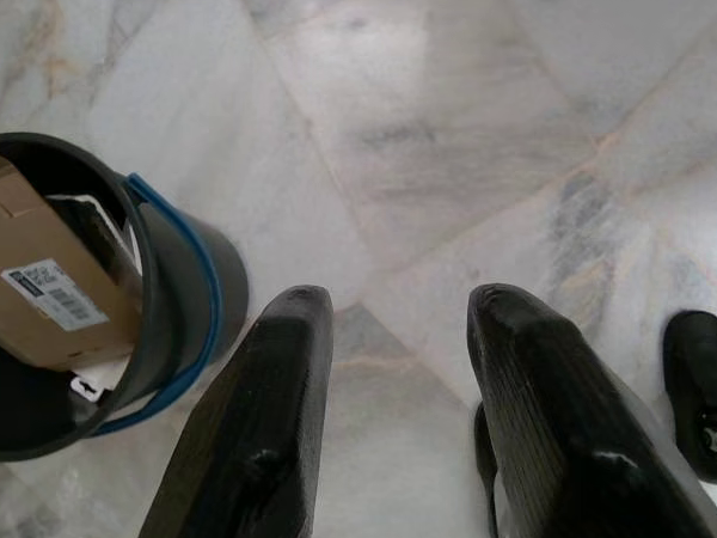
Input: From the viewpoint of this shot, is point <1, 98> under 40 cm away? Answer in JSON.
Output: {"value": false}
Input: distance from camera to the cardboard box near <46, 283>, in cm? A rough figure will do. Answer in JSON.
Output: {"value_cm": 48}
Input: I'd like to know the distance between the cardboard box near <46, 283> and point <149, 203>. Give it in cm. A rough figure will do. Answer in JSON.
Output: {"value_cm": 14}
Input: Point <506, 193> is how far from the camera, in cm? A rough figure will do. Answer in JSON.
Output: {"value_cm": 62}
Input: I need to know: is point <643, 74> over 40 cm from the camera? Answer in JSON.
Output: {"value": true}
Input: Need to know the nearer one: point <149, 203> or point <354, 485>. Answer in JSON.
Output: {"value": "point <149, 203>"}
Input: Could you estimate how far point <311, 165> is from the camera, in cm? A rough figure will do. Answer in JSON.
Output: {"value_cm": 67}
